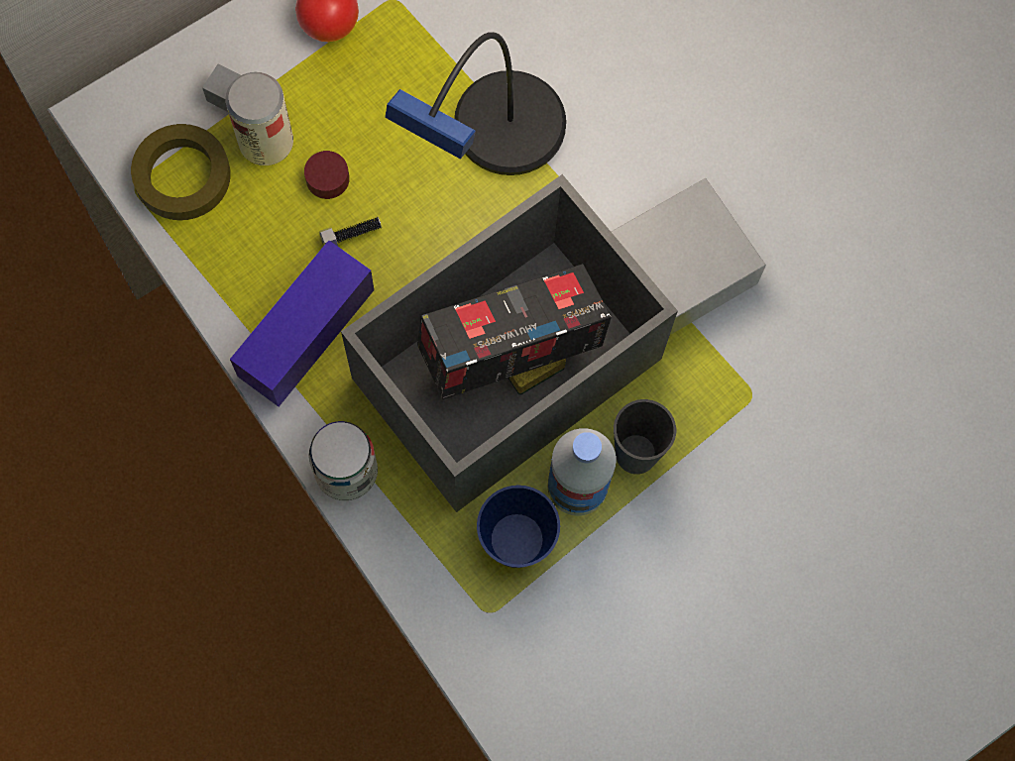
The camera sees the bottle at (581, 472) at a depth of 1.8 metres.
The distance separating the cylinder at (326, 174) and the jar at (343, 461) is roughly 0.4 metres.
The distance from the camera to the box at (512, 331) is 1.9 metres.
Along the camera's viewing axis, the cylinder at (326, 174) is 2.1 metres out.
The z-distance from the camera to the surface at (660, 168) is 2.1 metres.
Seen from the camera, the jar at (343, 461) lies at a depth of 1.9 metres.
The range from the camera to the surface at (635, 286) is 1.9 metres.
